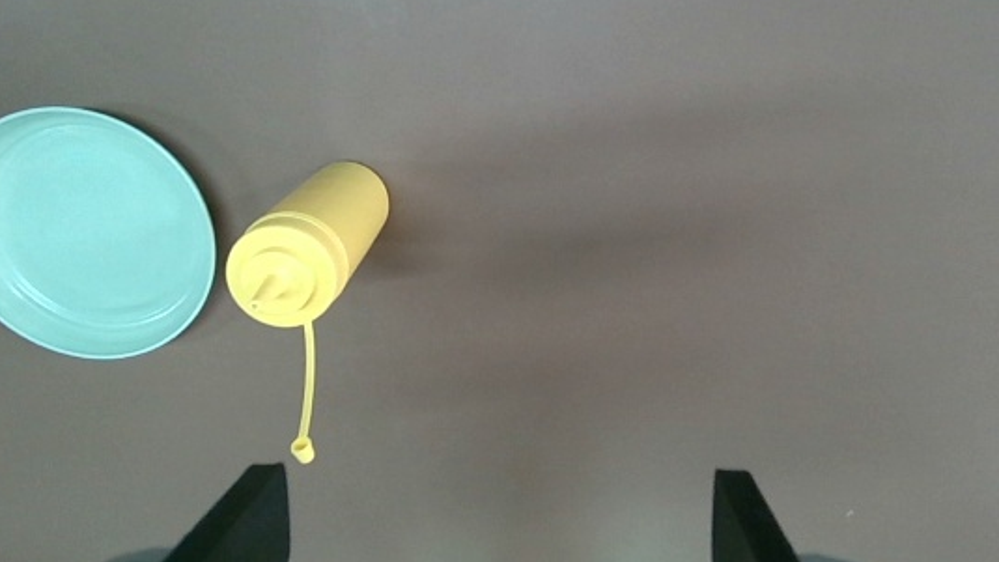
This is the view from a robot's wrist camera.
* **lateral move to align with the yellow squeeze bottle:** left by 5.2 in
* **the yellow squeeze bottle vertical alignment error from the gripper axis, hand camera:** up by 0.4 in
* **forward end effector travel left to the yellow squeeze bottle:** 9.3 in
